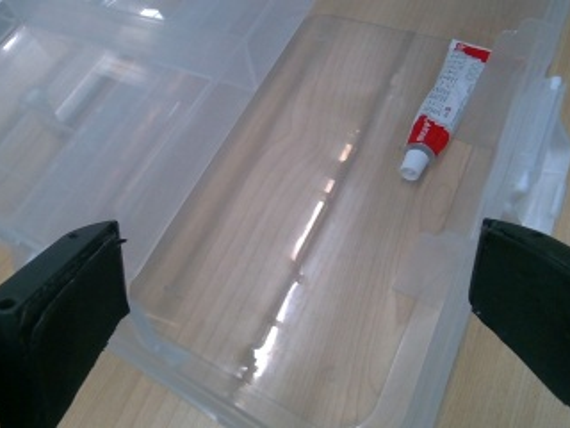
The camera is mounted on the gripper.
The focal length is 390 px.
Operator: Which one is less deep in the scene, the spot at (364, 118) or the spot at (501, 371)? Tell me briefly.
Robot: Closer: the spot at (501, 371)
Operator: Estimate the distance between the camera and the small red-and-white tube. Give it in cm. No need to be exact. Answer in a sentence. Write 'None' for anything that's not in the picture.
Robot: It's about 28 cm away.
